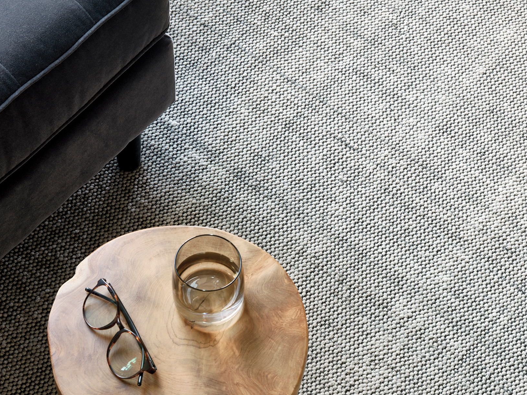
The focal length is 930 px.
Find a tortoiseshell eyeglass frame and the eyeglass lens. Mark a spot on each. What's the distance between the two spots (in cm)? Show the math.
Tortoiseshell eyeglass frame: at (122, 329), depth ~ 115.5 cm
Eyeglass lens: at (99, 308), depth ~ 118.3 cm
Offset in the image plane ~ 4.1 cm
Depth offset = 118.3 - 115.5 = 2.8 cm
Total distance = sqrt(offset in the image plane**2 + depth offset**2) = sqrt(4.1**2 + 2.8**2) = 5.0 cm
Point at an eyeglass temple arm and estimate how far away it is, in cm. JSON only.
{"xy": [130, 325], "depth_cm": 116.6}
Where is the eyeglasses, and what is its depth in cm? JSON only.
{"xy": [124, 340], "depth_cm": 116.0}
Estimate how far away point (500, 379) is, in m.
1.56
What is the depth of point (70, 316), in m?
1.18
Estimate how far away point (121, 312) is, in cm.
117.4
